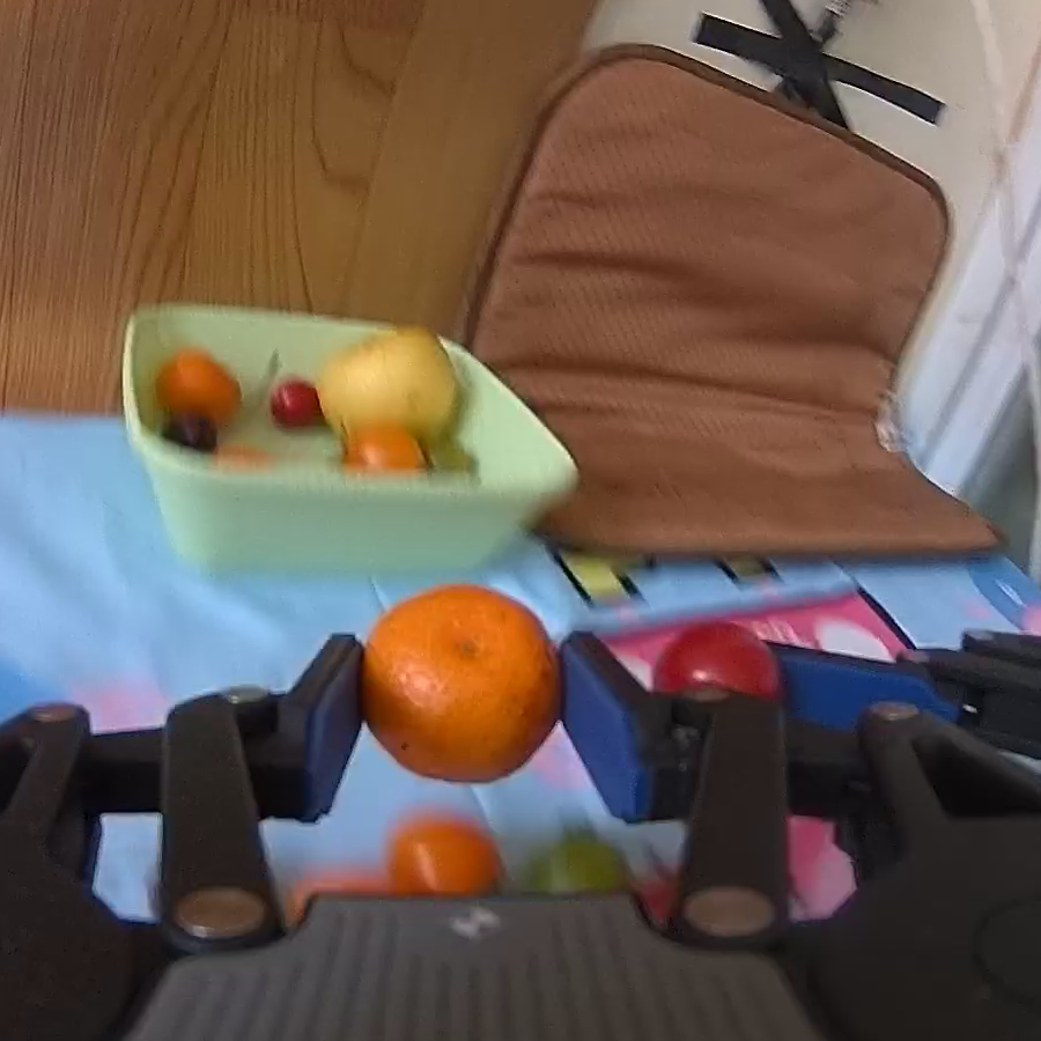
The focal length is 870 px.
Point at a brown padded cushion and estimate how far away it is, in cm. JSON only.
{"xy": [708, 319], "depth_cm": 52.2}
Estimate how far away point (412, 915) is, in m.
0.058
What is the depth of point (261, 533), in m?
0.293
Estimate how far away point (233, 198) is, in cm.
40.2
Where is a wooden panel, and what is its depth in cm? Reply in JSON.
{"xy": [49, 7], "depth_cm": 30.5}
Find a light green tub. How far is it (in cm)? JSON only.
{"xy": [338, 522], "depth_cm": 29.7}
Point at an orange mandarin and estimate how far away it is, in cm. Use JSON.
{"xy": [459, 680], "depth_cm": 13.3}
